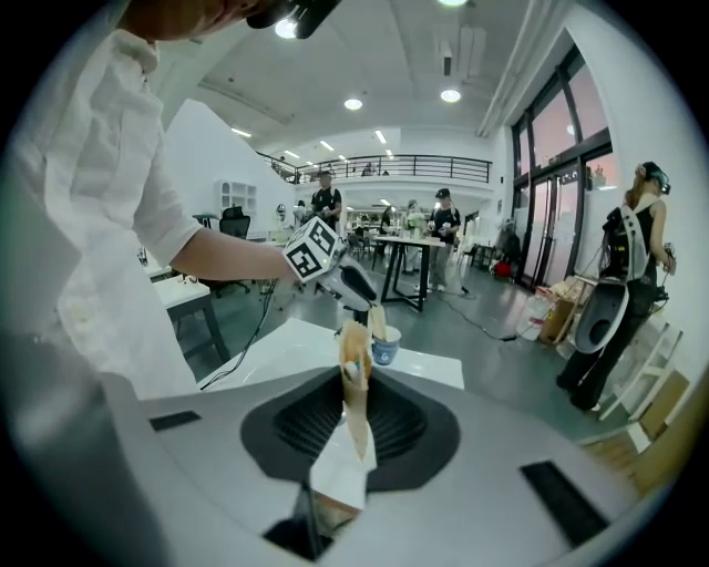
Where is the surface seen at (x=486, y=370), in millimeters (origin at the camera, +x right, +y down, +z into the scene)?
(938, 619, 954)

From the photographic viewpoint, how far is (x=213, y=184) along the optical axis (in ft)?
7.932

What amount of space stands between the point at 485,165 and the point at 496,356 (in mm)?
6065

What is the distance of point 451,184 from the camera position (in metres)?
4.428

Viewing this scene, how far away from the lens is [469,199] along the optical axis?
4588 millimetres

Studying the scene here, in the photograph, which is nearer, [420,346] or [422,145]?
[420,346]

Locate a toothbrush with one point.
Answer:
(351, 371)

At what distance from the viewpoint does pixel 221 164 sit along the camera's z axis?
7.940ft

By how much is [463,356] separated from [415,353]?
0.980 m

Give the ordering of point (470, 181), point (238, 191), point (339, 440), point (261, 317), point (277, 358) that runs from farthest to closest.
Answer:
point (470, 181) > point (238, 191) > point (261, 317) > point (277, 358) > point (339, 440)

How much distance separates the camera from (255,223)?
3.651 meters

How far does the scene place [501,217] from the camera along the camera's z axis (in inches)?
142.72

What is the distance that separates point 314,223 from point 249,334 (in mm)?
1412

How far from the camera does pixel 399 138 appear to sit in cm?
463.3

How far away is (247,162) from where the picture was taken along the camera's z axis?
3.031 m

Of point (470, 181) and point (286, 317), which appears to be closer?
point (286, 317)

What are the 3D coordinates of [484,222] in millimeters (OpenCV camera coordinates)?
(4055, -2009, 4389)

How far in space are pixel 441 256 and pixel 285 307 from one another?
84.42 inches
